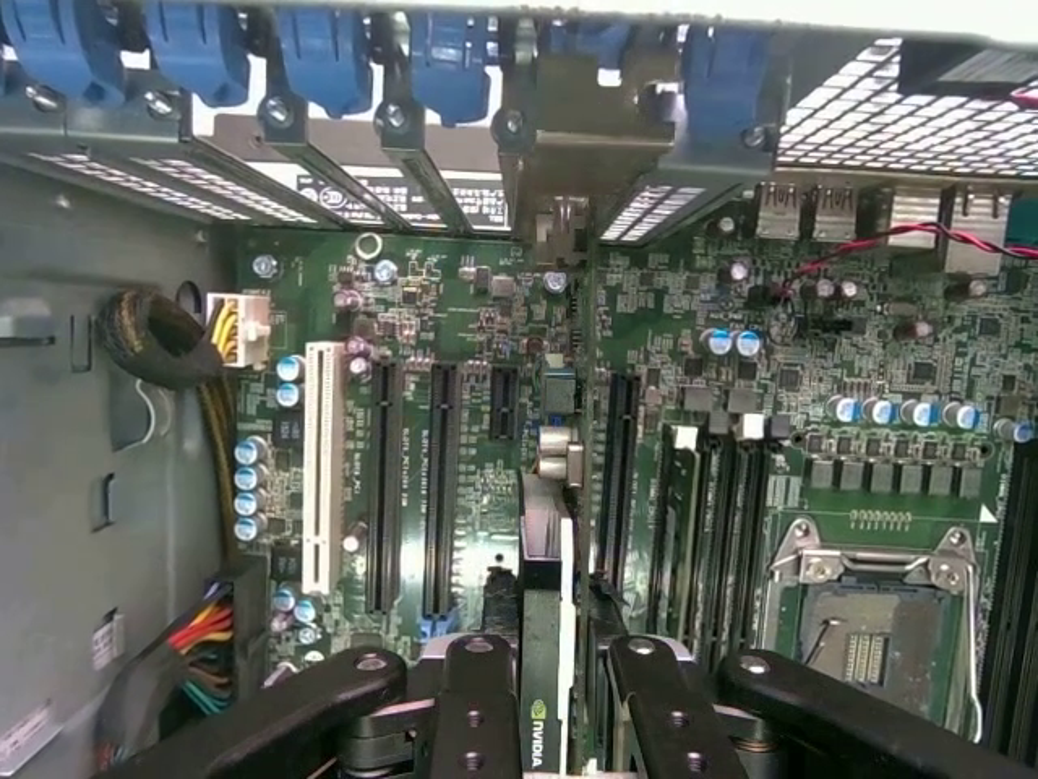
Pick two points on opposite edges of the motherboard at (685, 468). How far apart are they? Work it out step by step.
Actual size: about 27.2 cm
Endpoints: (239, 431), (1006, 496)
Apparent size = sqrt((1006 - 239)^2 + (496 - 431)^2) = 770 px
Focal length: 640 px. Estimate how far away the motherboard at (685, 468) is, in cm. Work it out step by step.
Depth = focal length * actual size / apparent size = 640 * 27.2 / 770 = 22.6 cm
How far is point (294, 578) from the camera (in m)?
0.23
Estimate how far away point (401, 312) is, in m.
0.22
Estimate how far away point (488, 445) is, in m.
0.22
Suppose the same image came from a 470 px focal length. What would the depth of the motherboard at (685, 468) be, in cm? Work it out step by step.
Depth = focal length * actual size / apparent size = 470 * 27.2 / 770 = 16.6 cm
